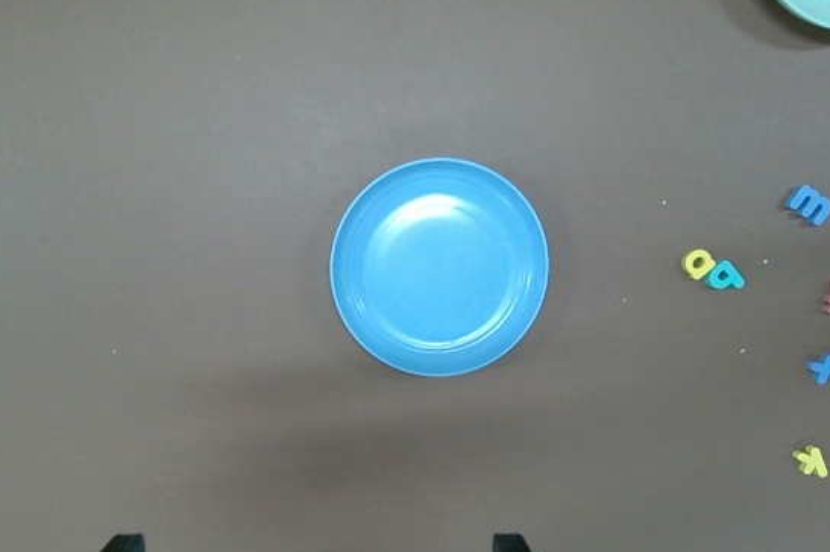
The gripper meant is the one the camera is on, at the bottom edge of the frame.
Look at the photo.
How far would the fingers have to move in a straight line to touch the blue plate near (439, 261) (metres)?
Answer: 0.411 m
